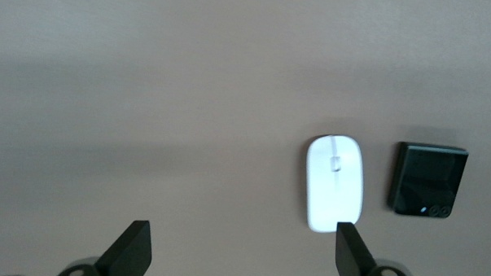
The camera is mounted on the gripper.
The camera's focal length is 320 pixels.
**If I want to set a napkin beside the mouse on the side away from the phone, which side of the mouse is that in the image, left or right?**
Left.

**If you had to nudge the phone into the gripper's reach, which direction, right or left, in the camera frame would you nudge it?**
Left.

